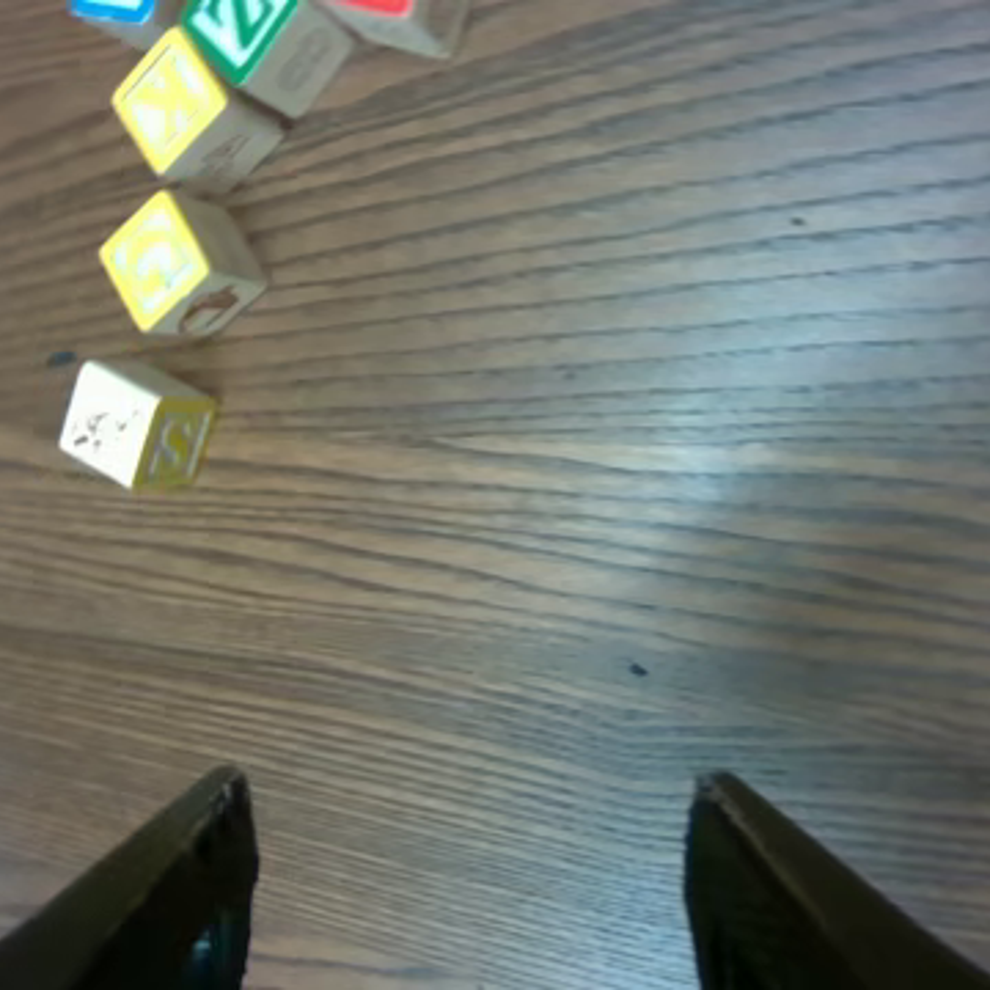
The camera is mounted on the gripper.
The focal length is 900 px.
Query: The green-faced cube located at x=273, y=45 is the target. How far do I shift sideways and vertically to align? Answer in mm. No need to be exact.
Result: left 52; up 81
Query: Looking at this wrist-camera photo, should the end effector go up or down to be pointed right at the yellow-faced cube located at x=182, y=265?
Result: up
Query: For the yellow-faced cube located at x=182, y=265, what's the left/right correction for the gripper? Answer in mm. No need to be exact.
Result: left 80
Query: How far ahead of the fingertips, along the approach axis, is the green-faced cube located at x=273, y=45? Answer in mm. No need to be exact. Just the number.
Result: 191
